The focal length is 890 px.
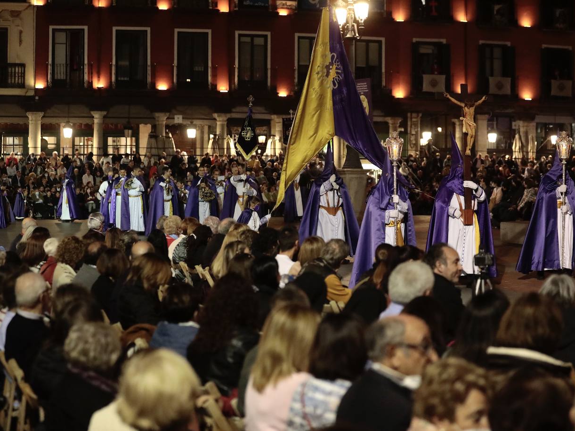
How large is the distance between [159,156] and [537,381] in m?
27.9

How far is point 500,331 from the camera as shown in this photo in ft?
15.7

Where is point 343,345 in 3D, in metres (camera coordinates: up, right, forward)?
(-0.63, 0.27, 4.30)

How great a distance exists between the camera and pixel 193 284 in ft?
31.0

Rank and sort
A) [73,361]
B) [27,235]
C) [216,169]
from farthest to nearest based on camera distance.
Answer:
[216,169]
[27,235]
[73,361]

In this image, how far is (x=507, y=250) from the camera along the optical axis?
1564 cm

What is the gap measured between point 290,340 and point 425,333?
721mm

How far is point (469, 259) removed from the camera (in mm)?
11770

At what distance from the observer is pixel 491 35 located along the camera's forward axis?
1463 inches

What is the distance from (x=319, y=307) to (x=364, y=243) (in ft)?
16.1

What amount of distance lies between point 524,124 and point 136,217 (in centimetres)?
2240

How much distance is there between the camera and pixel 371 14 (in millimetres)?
35714

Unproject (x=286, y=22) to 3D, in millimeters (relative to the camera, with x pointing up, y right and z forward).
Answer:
(7655, -56, 35378)

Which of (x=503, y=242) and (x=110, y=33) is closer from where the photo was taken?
(x=503, y=242)

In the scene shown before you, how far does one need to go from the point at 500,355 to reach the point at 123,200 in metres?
15.4

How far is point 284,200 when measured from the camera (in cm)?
2066

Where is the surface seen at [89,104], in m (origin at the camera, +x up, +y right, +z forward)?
(4.24, -7.56, 34.24)

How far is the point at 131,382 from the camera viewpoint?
382cm

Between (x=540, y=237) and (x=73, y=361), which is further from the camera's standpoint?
(x=540, y=237)

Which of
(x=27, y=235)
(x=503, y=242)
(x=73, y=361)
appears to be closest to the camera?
(x=73, y=361)

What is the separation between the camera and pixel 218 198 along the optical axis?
19.6 meters

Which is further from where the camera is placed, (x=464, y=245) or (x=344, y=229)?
(x=344, y=229)

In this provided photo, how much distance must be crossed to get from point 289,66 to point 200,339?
30.9m
